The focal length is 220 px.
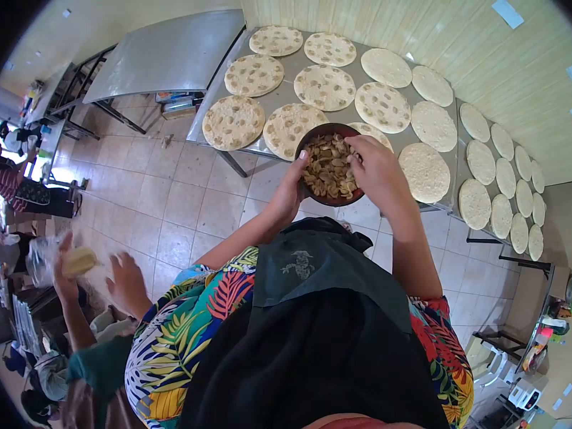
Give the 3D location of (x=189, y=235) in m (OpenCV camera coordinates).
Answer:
(-0.661, 0.139, 1.401)

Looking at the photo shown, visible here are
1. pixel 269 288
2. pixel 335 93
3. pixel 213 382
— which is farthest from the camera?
pixel 335 93

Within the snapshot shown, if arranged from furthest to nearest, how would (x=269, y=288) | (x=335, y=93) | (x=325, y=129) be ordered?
(x=335, y=93), (x=325, y=129), (x=269, y=288)

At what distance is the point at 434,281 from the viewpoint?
0.958 feet

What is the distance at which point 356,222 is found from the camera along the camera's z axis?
1364 millimetres

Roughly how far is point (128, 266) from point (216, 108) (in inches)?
20.81

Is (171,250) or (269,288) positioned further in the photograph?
(171,250)

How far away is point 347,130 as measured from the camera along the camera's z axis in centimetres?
36.5

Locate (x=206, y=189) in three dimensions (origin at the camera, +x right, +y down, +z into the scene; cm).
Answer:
(-53.9, -16.9, 141.3)

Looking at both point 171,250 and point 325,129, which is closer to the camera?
point 325,129

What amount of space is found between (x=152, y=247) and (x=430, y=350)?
168.9 centimetres

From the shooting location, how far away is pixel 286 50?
2.114 ft

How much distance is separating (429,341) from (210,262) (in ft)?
1.120

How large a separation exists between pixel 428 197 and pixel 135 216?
1.794 meters

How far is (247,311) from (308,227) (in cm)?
31.7

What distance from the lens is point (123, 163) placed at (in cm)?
144.2

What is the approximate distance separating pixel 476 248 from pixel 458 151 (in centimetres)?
112.6

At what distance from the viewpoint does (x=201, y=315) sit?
0.641 ft

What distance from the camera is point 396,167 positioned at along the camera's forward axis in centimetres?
27.1

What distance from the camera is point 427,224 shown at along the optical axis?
4.162 ft

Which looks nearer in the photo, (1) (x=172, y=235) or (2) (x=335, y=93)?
(2) (x=335, y=93)

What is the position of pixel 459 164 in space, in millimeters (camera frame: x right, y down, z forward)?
(686, -211, 662)

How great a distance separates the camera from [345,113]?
64.8 centimetres
